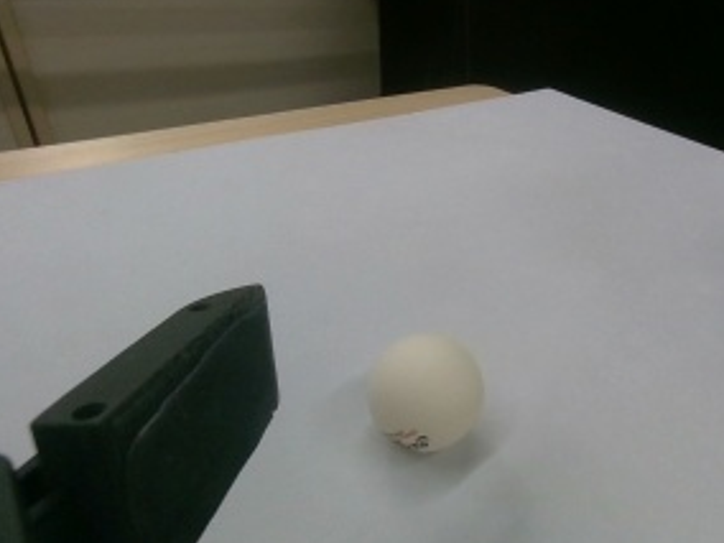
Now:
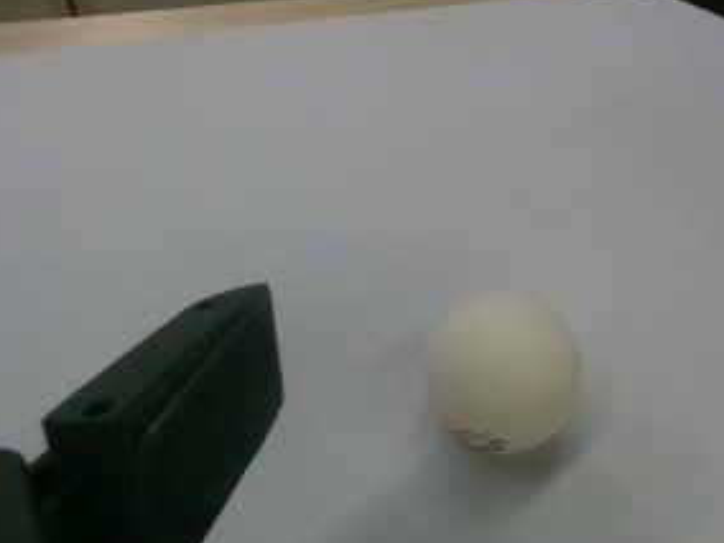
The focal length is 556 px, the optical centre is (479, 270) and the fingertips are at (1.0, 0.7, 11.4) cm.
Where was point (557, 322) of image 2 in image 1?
[466, 354]
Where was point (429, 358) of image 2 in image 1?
[370, 388]
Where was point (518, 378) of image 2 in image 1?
[434, 390]
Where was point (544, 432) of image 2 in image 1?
[458, 432]
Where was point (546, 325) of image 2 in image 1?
[458, 354]
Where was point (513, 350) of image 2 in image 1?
[430, 371]
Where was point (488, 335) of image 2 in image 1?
[411, 362]
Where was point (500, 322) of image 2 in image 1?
[421, 353]
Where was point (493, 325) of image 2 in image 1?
[415, 355]
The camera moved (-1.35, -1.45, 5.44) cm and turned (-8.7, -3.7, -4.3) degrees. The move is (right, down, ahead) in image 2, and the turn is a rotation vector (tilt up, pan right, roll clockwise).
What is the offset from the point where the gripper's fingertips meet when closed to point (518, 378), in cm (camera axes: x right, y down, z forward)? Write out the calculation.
In image 1: (434, 390)
Lens distortion: small
Corrected for the turn = (434, 390) rotated by (8.7, 3.7, 4.3) degrees = (465, 301)
Shift in y = 301 - 378 = -77 px
Pixels from centre = 301 - 270 = 31 px
Depth = (focal length × move down - pixels from centre × move ahead) / shift = (556 × (-1.45) - 31 × 5.44) / (-77) = (-806.2 - 168.64) / (-77) = -974.84 / (-77) = 12.7 cm
Right of the camera = (x - centre x) × depth / focal length = (518 - 479) × 12.7 / 556 = 0.9 cm
Down from the camera = (y - centre y) × depth / focal length = (378 - 270) × 12.7 / 556 = 2.5 cm
Offset = (right, down, depth) - fingertips = (0.9, 2.5, 12.7) - (1.0, 0.7, 11.4) = (-0.1, 1.8, 1.3) cm
Is that point where the fingertips would close? no
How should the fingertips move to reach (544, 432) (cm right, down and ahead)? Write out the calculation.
In image 1: (458, 432)
Lens distortion: small
Corrected for the turn = (458, 432) rotated by (8.7, 3.7, 4.3) degrees = (485, 343)
Shift in y = 343 - 432 = -89 px
Pixels from centre = 343 - 270 = 73 px
Depth = (focal length × move down - pixels from centre × move ahead) / shift = (556 × (-1.45) - 73 × 5.44) / (-89) = (-806.2 - 397.12) / (-89) = -1203.32 / (-89) = 13.5 cm
Right of the camera = (x - centre x) × depth / focal length = (544 - 479) × 13.5 / 556 = 1.6 cm
Down from the camera = (y - centre y) × depth / focal length = (432 - 270) × 13.5 / 556 = 3.9 cm
Offset = (right, down, depth) - fingertips = (1.6, 3.9, 13.5) - (1.0, 0.7, 11.4) = (0.6, 3.2, 2.1) cm
Is that point where the fingertips would close? no
